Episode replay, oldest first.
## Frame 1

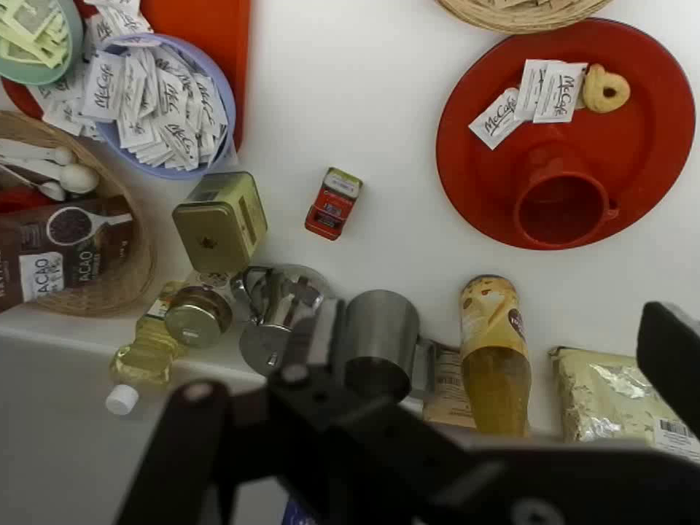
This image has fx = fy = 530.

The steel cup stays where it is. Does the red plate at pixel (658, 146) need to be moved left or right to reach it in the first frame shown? Left
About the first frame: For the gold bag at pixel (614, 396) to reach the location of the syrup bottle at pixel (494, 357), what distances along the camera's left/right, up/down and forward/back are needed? Left: 18.5 cm / up: 7.6 cm / back: 13.6 cm
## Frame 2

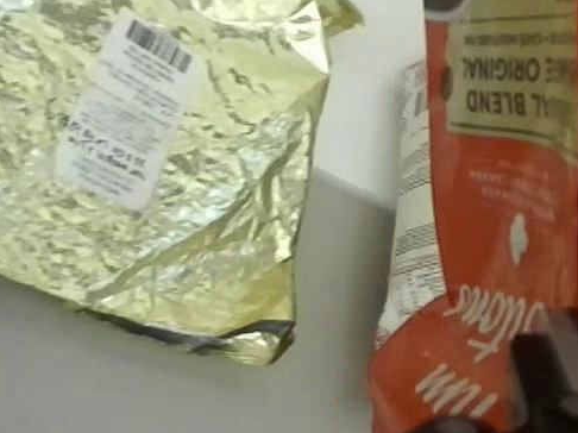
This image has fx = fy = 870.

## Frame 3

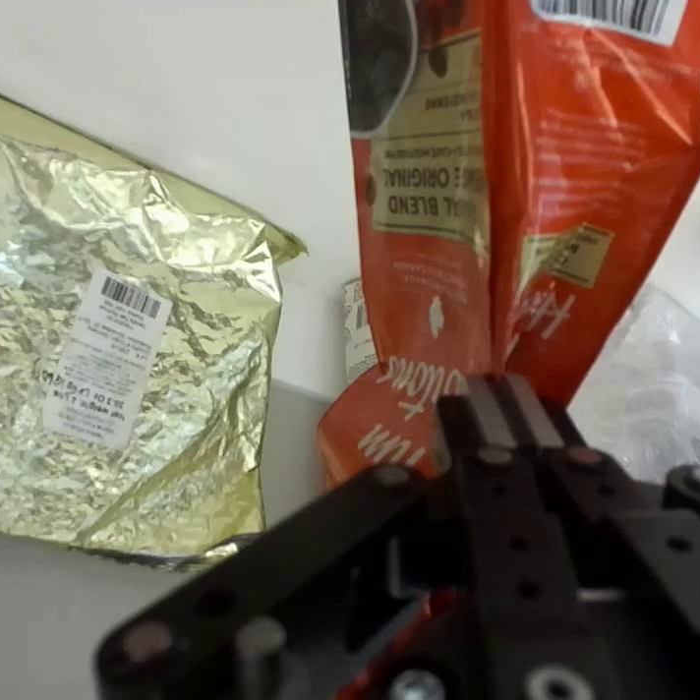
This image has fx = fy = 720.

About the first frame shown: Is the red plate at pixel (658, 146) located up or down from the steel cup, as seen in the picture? Up
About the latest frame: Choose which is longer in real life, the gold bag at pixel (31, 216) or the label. The gold bag
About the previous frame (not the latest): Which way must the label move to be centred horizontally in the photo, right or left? Right
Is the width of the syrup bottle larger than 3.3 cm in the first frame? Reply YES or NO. YES
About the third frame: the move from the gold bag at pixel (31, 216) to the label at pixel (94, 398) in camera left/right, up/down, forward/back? Right: 3.4 cm / down: 11.4 cm / forward: 1.3 cm
